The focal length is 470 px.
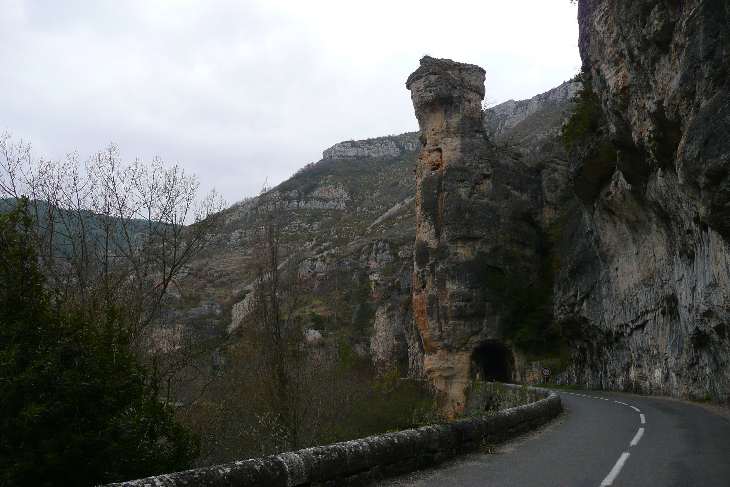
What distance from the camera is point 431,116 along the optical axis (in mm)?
35094

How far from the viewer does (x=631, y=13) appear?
13039 mm

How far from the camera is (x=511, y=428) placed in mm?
9000

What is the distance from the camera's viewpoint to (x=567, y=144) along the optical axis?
25.9 m

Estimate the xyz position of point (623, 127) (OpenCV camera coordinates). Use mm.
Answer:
(8574, -3856, 15641)

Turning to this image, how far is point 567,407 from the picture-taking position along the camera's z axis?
15.0 meters

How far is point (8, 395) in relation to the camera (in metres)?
3.74

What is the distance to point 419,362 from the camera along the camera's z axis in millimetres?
39844

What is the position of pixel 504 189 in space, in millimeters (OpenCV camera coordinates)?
(10016, -3877, 33875)

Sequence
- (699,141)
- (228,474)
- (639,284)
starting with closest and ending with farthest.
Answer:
(228,474) → (699,141) → (639,284)

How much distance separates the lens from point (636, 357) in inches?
848

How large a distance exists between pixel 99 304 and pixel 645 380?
21629 mm

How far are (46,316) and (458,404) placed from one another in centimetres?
2966

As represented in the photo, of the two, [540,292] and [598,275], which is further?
[540,292]

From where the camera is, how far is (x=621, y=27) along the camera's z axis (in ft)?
45.6

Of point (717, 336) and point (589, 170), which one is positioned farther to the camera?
point (589, 170)

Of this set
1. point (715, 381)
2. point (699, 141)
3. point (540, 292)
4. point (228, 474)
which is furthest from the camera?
point (540, 292)

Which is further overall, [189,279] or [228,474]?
[189,279]

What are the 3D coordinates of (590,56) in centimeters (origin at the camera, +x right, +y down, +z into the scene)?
(827, -686, 1730)

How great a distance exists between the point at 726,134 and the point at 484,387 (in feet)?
64.9

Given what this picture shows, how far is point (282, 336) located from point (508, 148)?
26000 millimetres

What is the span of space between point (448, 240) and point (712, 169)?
886 inches

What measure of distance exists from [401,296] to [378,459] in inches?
1713
